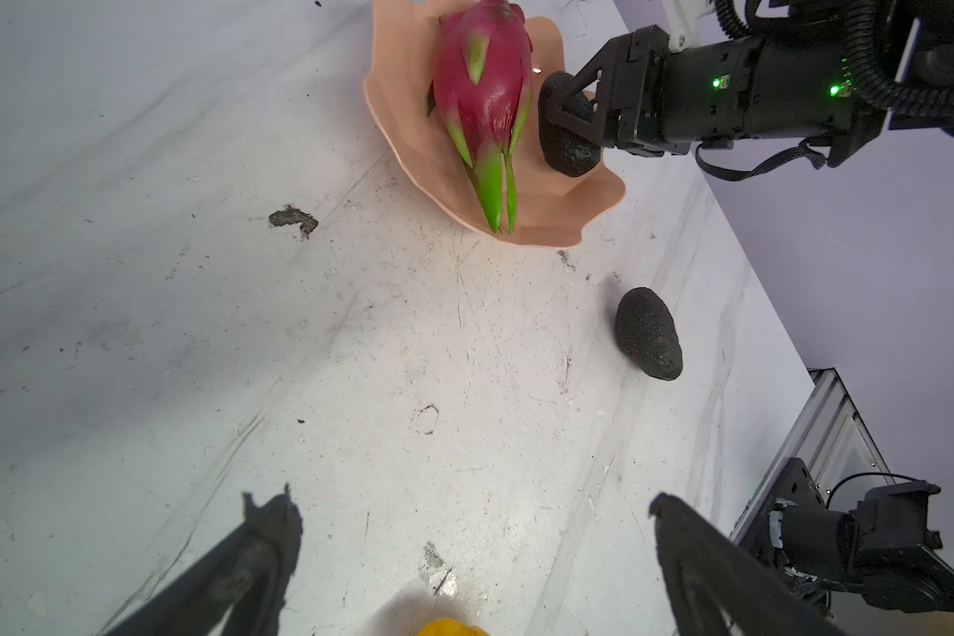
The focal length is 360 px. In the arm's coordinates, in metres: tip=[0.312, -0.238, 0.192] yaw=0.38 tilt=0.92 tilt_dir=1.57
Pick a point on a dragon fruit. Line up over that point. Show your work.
Dragon fruit: pixel (484, 94)
Spot straight below the gripper: (372, 481)
Error right in the picture ≈ 0.043 m
Error up in the picture ≈ 0.256 m
Picture right, in the arm's axes = (cos(yaw), sin(yaw)) = (cos(0.38), sin(0.38)) = (0.929, 0.371)
Picture up, in the arm's axes = (-sin(yaw), cos(yaw)) = (-0.371, 0.929)
Move = error right × picture right + error up × picture up = 0.043 × (0.929, 0.371) + 0.256 × (-0.371, 0.929) = (-0.055, 0.254) m
Goal = tip + move = (0.312, -0.238) + (-0.055, 0.254) = (0.257, 0.016) m
Distance to move = √((-0.055)² + 0.254²) = 0.260 m
Lined up before moving (within 0.02 m)? 0.260 ≥ 0.02, so no
